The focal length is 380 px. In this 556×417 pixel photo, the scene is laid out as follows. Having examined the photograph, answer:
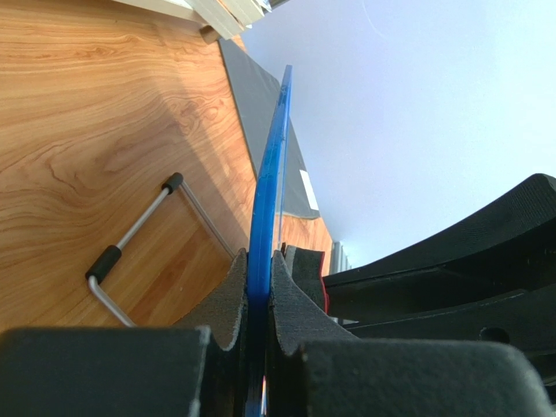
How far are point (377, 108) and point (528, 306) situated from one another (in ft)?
2.228

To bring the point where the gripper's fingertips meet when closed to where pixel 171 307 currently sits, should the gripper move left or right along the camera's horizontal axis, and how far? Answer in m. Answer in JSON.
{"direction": "left", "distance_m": 0.071}

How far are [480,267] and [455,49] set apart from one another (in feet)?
2.201

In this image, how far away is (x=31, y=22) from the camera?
239 mm

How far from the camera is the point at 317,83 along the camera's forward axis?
0.768 m

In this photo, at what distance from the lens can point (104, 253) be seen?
228 millimetres

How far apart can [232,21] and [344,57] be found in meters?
0.419

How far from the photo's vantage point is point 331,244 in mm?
852

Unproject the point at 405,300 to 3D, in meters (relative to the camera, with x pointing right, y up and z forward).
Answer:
(0.059, -0.043, 0.177)

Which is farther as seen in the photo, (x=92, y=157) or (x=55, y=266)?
(x=92, y=157)

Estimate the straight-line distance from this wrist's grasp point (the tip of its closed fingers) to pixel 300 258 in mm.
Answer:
20

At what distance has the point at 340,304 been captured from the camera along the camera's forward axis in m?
0.179

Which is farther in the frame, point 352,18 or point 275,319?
point 352,18

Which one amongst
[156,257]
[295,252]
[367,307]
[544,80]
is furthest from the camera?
[544,80]

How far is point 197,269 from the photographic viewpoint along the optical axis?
1.060 ft

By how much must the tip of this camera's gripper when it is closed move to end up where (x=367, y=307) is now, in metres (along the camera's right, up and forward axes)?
(0.051, -0.027, 0.032)

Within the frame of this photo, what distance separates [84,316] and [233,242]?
0.688ft

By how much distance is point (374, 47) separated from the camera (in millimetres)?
728

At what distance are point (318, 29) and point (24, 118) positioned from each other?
643 millimetres

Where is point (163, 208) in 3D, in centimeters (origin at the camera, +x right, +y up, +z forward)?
(-9.5, 0.0, 30.7)

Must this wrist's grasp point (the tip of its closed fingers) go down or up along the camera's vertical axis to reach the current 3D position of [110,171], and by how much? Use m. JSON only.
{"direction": "up", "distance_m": 0.047}

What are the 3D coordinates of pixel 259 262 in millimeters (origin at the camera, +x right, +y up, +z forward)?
(-5, -15, 102)

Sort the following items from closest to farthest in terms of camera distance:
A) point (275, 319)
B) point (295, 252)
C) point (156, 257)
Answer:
point (275, 319) → point (295, 252) → point (156, 257)

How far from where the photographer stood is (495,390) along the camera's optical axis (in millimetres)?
32

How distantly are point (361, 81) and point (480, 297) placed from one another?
2.137ft

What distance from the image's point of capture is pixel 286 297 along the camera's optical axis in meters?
0.097

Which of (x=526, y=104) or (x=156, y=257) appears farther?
(x=526, y=104)
